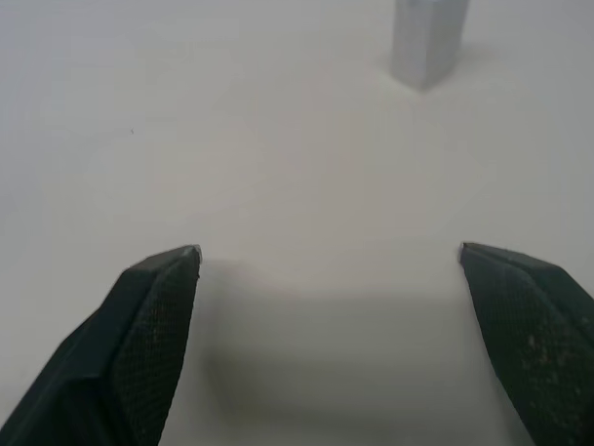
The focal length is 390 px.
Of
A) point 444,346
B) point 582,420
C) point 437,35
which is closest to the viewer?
point 582,420

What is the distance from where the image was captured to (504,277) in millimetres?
79

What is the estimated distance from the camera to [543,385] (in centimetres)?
6.6

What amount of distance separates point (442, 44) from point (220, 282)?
0.116 metres

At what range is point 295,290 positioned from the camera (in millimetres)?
102

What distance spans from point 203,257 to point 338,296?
0.040m

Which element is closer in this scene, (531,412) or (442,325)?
(531,412)

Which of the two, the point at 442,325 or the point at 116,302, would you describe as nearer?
the point at 116,302

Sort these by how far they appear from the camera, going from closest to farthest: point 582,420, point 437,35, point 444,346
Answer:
1. point 582,420
2. point 444,346
3. point 437,35

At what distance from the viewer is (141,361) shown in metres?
0.065

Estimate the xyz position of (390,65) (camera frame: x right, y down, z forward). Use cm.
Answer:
(3.9, -6.6, 15.9)

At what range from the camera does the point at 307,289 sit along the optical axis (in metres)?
0.102

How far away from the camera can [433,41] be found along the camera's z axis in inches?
5.34

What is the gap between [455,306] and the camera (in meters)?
0.099

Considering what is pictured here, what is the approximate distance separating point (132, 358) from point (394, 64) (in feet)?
0.458

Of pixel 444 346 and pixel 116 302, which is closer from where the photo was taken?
pixel 116 302

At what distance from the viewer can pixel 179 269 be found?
8.5cm

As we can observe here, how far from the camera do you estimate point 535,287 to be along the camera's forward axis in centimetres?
6.9

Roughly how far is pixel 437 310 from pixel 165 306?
0.217 ft

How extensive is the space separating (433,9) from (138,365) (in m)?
0.133

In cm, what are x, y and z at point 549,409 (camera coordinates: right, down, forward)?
(4.4, 3.2, 6.5)

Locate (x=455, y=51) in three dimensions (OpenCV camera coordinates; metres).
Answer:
(0.062, -0.067, 0.148)

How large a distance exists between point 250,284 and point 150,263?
0.030 metres
